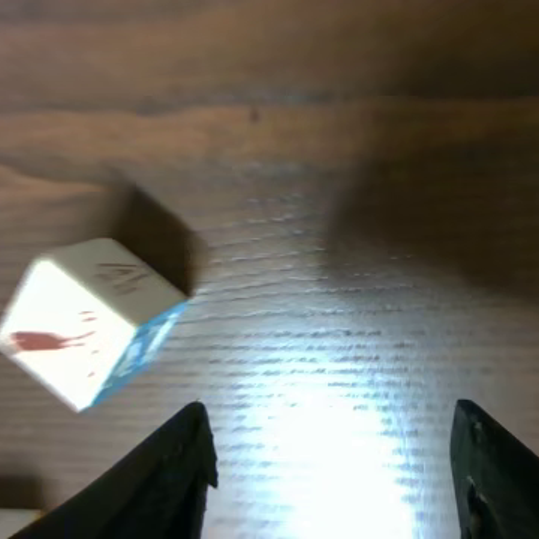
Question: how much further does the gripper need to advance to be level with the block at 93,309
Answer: 30 millimetres

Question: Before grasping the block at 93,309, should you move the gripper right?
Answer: No

